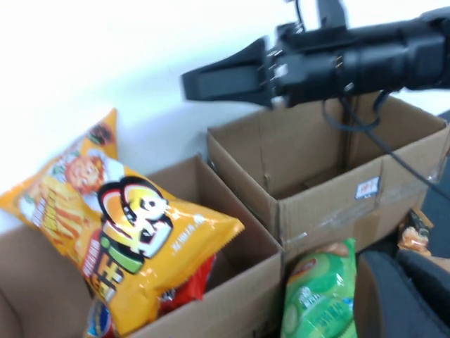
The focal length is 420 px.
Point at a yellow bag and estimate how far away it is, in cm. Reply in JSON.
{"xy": [126, 239], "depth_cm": 41.8}
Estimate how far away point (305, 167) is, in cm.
72.8
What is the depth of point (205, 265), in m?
0.467
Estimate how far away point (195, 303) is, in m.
0.423
